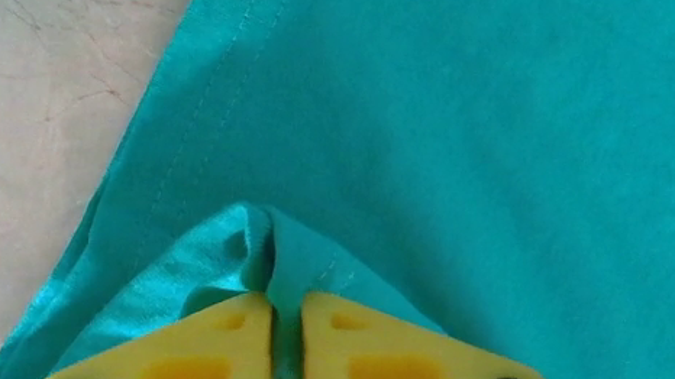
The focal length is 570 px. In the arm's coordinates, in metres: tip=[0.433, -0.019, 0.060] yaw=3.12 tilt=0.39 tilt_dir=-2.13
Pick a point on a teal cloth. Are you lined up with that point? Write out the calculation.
Teal cloth: pixel (459, 55)
Where the gripper would land: (252, 243)
Offset right in the image ≈ 0.048 m
Offset up in the image ≈ 0.042 m
Image right, in the arm's axes = (cos(yaw), sin(yaw)) = (cos(3.12), sin(3.12)) = (-1.000, 0.022)
Image up, in the arm's axes = (-sin(yaw), cos(yaw)) = (-0.022, -1.000)
Move = offset right × image right + offset up × image up = 0.048 × (-1.000, 0.022) + 0.042 × (-0.022, -1.000) = (-0.049, -0.041) m
Goal = tip + move = (0.433, -0.019) + (-0.049, -0.041) = (0.384, -0.060) m
Length of the move = √((-0.049)² + (-0.041)²) = 0.064 m
Lined up (within 0.02 m)? 0.064 ≥ 0.02, so no
